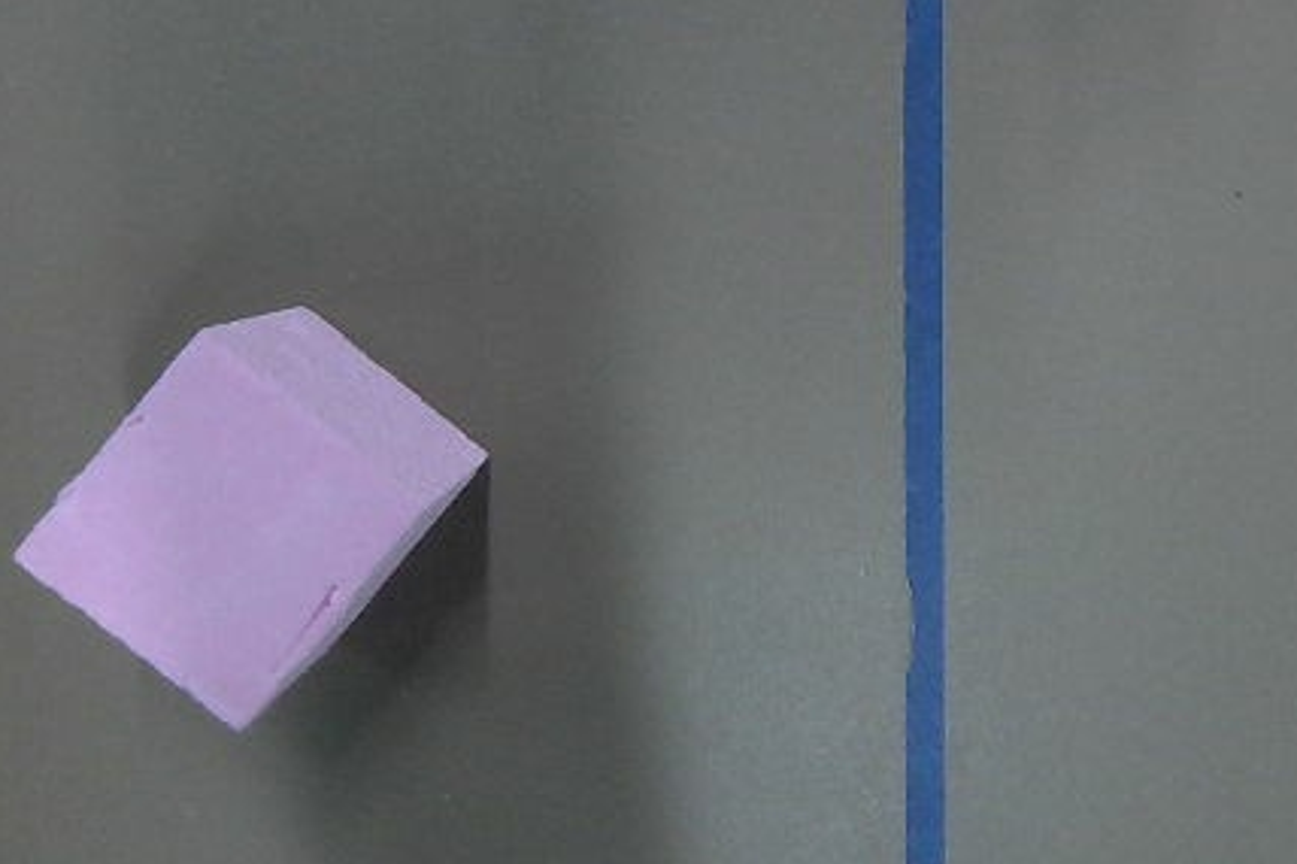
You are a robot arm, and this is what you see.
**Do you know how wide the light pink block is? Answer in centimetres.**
7.9 centimetres

